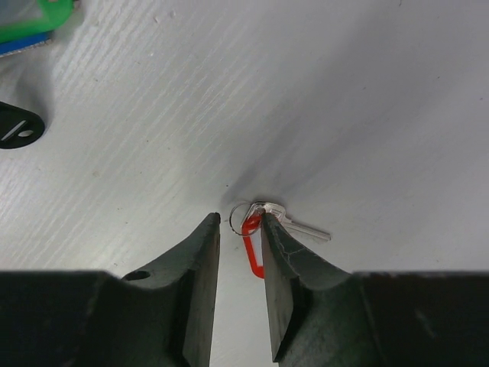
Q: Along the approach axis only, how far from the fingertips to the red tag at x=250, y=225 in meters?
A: 0.005
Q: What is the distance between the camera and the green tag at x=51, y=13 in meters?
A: 0.104
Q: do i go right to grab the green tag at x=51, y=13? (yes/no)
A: no
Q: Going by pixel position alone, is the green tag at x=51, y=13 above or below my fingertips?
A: above
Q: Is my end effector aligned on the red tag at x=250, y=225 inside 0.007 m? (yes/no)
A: no
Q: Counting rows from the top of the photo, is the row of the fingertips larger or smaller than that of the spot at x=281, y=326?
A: smaller
